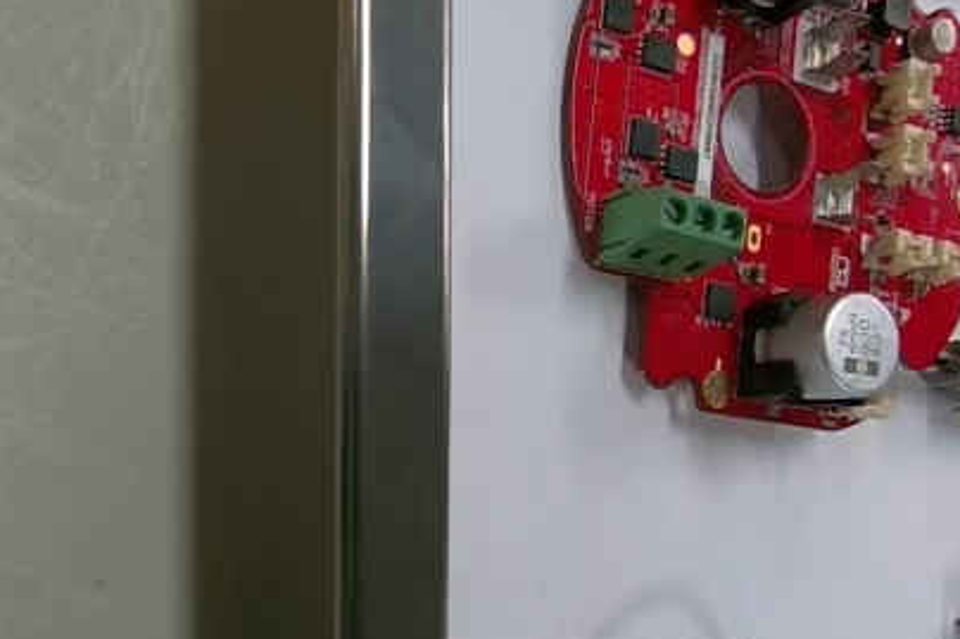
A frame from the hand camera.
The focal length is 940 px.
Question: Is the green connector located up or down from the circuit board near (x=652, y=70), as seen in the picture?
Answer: Down.

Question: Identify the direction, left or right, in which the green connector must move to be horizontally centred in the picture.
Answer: Left.

